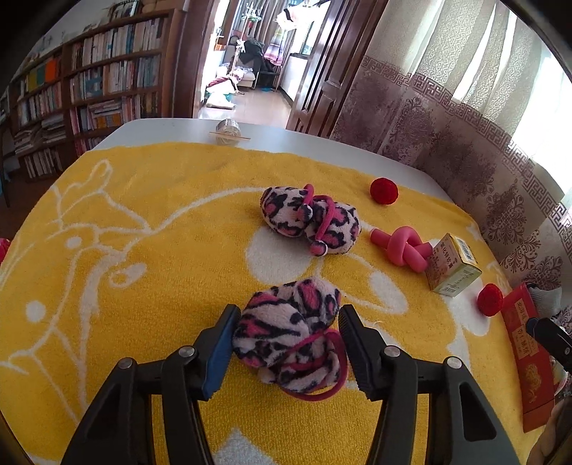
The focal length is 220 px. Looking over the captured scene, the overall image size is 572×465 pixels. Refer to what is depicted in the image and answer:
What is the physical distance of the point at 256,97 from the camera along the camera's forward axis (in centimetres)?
301.4

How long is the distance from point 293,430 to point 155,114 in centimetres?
152.7

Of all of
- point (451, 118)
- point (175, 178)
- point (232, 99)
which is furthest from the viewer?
point (232, 99)

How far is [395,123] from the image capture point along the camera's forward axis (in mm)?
446

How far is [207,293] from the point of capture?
138 millimetres

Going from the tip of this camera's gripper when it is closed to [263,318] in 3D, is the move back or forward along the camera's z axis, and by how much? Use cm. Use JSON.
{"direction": "back", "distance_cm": 3.3}

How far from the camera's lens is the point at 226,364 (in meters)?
0.088

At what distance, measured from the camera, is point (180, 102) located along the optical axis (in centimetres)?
108.1

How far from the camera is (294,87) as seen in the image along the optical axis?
3009 mm

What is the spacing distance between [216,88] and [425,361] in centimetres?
321.4

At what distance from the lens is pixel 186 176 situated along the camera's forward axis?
0.212m

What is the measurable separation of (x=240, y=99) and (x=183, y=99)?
2.137m

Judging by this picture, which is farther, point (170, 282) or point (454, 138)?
point (454, 138)

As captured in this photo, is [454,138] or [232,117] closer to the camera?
[454,138]

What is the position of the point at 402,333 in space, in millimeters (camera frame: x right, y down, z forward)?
(93, 67, 156)

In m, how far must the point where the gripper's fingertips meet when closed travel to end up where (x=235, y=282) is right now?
0.045

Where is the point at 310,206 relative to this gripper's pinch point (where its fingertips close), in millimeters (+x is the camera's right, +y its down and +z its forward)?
(17, -70, 39)

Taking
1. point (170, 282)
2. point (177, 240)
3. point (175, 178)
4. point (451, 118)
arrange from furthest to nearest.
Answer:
point (451, 118) → point (175, 178) → point (177, 240) → point (170, 282)

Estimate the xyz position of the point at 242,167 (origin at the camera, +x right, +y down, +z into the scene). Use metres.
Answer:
(-0.057, -0.102, 0.249)

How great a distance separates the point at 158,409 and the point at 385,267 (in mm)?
217

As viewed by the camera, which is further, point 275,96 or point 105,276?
point 275,96

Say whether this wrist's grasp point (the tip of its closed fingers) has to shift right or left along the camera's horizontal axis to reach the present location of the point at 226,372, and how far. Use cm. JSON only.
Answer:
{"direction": "left", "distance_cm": 3.6}

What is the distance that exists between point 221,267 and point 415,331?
6.67 inches

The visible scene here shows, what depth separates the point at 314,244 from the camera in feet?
0.523

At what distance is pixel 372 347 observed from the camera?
0.259ft

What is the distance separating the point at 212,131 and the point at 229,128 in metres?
0.075

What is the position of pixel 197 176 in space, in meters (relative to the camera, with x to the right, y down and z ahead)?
(-0.101, -0.083, 0.217)
